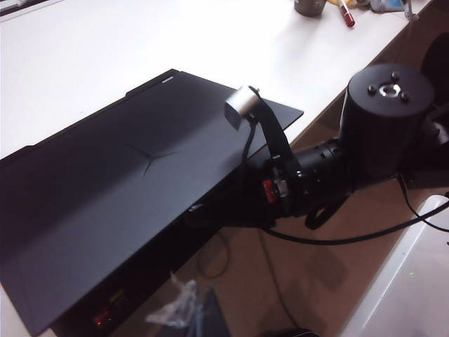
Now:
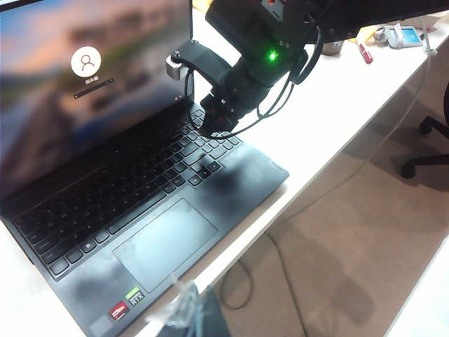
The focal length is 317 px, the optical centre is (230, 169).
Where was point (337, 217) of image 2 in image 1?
hidden
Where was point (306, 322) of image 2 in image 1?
[282, 289]
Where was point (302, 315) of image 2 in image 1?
[278, 282]
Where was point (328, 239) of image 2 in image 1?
hidden
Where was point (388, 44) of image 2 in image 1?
[370, 7]
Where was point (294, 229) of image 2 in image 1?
hidden
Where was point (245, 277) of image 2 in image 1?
[223, 247]
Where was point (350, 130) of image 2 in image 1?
[331, 95]
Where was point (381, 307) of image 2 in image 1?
[353, 273]
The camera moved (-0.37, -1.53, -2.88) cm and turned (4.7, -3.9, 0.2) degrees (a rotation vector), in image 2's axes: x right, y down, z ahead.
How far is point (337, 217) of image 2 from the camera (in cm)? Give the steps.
In image 1: hidden, so can't triangulate
Estimated depth ≈ 142.1 cm
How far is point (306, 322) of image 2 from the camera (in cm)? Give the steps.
In image 1: (282, 289)
Lens distortion: small
Corrected for the turn = (282, 289) rotated by (-4.7, 3.9, -0.2) degrees = (307, 321)
Disparity in x = 307 - 306 = 1 px, too small to triangulate
Estimated depth ≈ 114.1 cm
